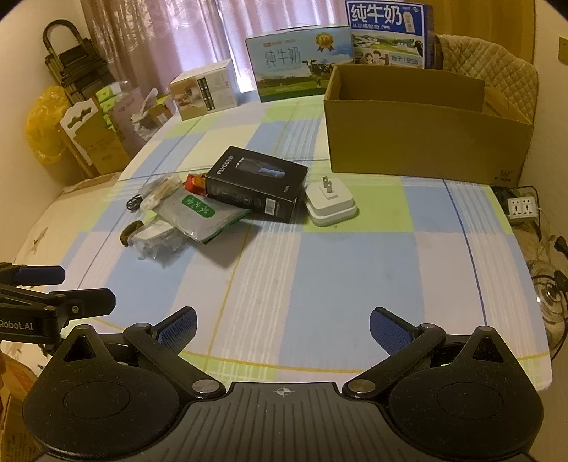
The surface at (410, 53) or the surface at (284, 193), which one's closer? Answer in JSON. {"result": "surface at (284, 193)"}
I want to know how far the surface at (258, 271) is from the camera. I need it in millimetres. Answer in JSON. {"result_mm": 318}
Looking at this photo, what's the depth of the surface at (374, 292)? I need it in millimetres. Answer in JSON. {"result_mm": 273}
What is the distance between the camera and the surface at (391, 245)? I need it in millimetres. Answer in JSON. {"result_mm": 307}
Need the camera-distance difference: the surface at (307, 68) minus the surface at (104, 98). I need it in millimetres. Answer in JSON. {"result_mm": -547}
